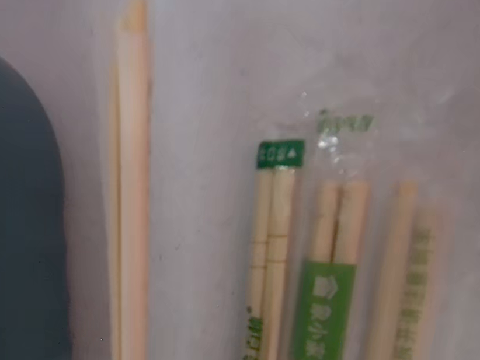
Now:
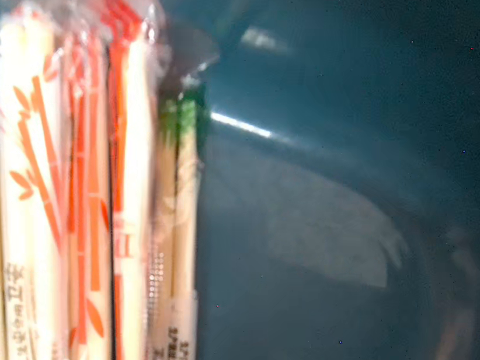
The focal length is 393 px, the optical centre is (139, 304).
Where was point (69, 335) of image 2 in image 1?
out of view
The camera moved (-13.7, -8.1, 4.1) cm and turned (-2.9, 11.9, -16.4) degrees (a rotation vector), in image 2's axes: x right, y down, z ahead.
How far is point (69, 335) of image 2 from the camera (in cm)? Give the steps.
Match in image 1: out of view, so can't triangulate
Estimated depth ≈ 8.9 cm
